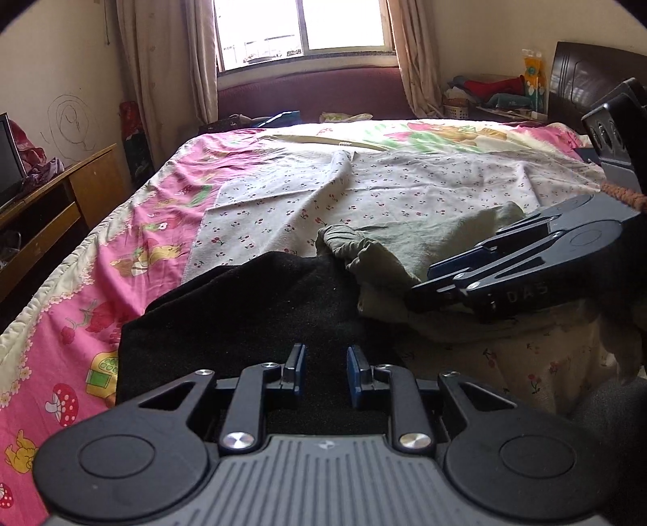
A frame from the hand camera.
Operator: Give the depth of the surface at (x=130, y=136) relative to the camera. (in centimeters)
Robot: 173.6 cm
Operator: Give the pixel coordinates of a bed. Don't guess: give None if it isn't shown.
Robot: (x=81, y=283)
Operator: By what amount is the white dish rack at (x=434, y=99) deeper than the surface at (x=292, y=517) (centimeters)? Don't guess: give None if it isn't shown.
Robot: None
Operator: What's the length of the vector from the surface at (x=190, y=338) to the pink cartoon quilt at (x=134, y=226) (centimeters)? Don't guess: give None if it isn't shown.
Robot: 46.5 cm
